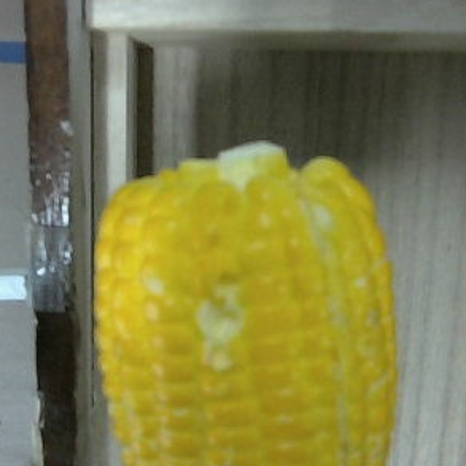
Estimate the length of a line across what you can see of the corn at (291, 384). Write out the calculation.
Physical span ≈ 4.9 cm
Opposite edges: (104, 384), (395, 384)
Span in the image = 395 - 104 = 291 px
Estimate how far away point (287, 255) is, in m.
0.113
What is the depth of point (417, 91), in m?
0.236
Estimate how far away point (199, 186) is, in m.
0.118
